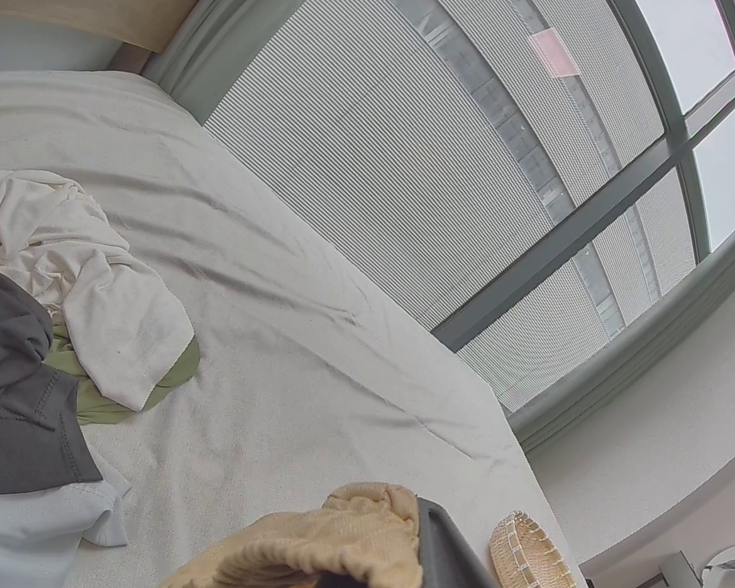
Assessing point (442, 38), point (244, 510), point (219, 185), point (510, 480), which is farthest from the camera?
point (442, 38)

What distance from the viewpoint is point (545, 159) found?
121.2 centimetres

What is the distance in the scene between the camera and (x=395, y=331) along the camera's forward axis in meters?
0.997

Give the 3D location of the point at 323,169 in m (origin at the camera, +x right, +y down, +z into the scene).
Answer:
(-0.162, -0.452, 1.156)

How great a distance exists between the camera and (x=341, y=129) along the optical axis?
43.42 inches

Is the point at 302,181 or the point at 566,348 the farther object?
the point at 566,348

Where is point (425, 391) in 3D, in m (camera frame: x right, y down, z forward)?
(0.150, 0.254, 0.815)

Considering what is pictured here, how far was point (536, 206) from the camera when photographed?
1.304 m

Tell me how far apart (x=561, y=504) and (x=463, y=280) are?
1412mm

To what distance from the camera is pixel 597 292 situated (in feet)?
4.564

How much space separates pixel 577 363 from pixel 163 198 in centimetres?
194.3

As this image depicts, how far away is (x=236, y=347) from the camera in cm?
41.8

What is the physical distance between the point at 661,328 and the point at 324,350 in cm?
188.5

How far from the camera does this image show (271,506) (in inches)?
11.06

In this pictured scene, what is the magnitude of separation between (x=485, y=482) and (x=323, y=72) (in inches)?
52.83

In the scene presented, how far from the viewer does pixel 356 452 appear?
43.9 cm

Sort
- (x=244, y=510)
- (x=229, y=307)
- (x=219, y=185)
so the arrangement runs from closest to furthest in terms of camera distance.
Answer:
(x=244, y=510) < (x=229, y=307) < (x=219, y=185)

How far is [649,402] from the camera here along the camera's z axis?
139.3 cm

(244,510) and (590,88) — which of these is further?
(590,88)

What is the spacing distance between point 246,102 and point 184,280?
89.0cm

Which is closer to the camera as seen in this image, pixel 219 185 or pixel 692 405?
pixel 219 185

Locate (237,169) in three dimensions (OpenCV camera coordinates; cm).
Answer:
(-39.0, -37.8, 93.3)

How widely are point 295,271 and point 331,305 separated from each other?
11.5 centimetres
